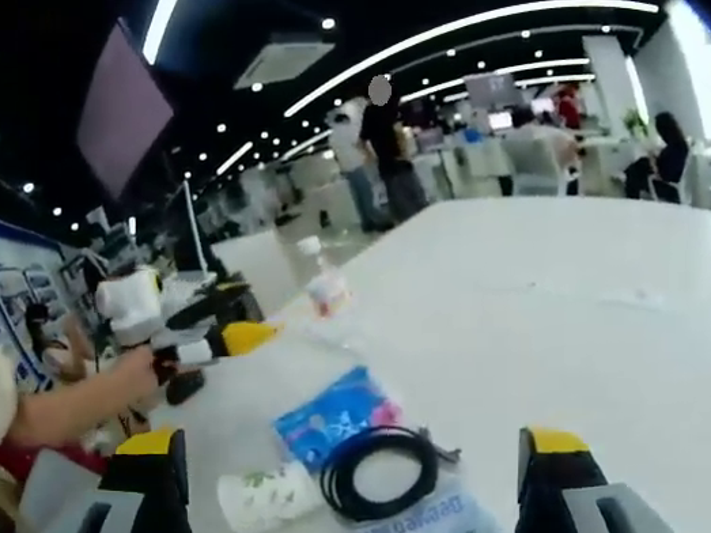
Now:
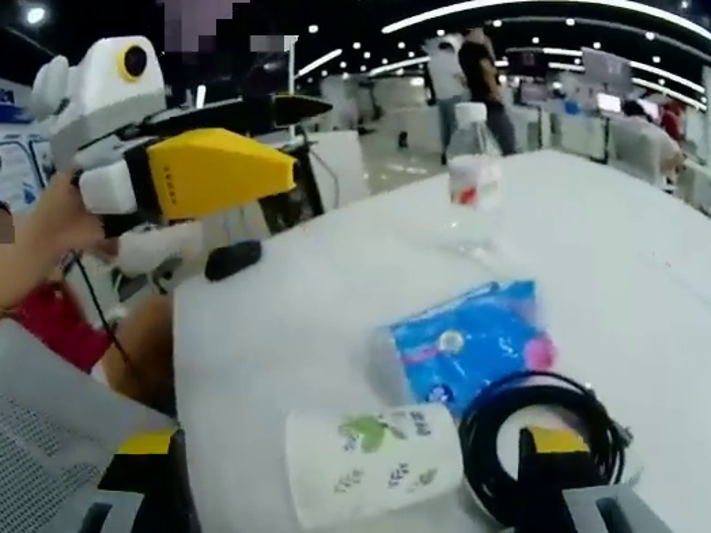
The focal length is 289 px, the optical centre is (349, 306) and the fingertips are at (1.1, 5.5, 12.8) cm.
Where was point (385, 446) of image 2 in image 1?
[264, 484]
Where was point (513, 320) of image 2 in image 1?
[361, 395]
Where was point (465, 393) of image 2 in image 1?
[327, 450]
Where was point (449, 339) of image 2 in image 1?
[315, 419]
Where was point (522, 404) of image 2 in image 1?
[366, 450]
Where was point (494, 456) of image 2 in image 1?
[347, 484]
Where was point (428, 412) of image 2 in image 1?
[287, 466]
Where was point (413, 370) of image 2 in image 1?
[293, 443]
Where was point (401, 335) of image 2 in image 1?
[281, 425]
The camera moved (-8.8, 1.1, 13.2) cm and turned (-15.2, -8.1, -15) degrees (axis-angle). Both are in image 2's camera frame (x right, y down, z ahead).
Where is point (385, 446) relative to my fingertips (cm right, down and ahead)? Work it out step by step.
Match in image 1: (264, 484)
Lens distortion: too large to triangulate
Estimated depth ≈ 11.7 cm
Right of the camera ≈ 1.6 cm
Down from the camera ≈ 6.2 cm
Offset = (right, down, depth) - fingertips = (1.6, 6.2, 11.7) - (1.1, 5.5, 12.8) = (0.5, 0.7, -1.1) cm
Between the fingers? yes
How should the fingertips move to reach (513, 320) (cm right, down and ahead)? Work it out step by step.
Match in image 1: (361, 395)
Lens distortion: too large to triangulate
Estimated depth ≈ 20.0 cm
Right of the camera ≈ 12.7 cm
Down from the camera ≈ 1.1 cm
Offset = (right, down, depth) - fingertips = (12.7, 1.1, 20.0) - (1.1, 5.5, 12.8) = (11.6, -4.4, 7.2) cm
Between the fingers? no
